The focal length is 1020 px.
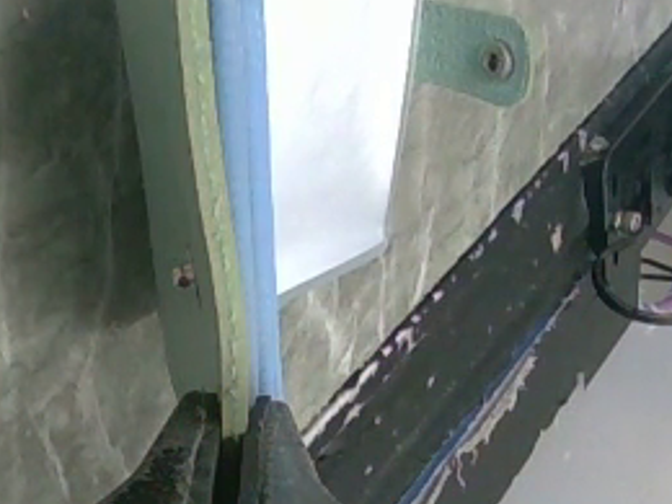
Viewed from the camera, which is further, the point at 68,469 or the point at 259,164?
the point at 68,469

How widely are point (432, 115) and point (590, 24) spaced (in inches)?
4.86

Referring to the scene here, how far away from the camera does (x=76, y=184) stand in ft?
0.67

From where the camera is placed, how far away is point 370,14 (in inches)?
8.25

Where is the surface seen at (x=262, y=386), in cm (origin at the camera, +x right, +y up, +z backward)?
(-1.1, -1.9, -14.3)

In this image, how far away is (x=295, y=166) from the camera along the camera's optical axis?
214 millimetres

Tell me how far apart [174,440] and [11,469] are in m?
0.09

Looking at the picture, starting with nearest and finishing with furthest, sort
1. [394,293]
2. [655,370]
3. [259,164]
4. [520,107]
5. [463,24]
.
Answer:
[259,164]
[463,24]
[394,293]
[520,107]
[655,370]

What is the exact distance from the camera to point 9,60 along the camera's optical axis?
0.19 m

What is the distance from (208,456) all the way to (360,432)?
0.20 meters

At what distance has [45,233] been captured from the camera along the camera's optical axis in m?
0.20

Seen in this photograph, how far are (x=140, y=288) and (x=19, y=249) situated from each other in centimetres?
3.6

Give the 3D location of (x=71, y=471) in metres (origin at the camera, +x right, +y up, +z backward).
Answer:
(-0.058, -0.048, -0.217)

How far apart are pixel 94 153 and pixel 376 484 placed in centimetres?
16.5

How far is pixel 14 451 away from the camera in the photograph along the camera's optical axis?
203 millimetres

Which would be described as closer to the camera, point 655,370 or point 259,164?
point 259,164

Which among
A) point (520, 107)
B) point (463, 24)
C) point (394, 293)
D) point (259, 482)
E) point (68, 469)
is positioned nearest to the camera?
point (259, 482)

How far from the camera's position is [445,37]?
267mm

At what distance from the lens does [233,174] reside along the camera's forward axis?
0.424 ft

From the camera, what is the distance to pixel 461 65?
265mm

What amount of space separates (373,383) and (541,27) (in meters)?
0.15

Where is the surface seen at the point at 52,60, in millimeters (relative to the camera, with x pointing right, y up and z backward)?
(-55, 37, -195)
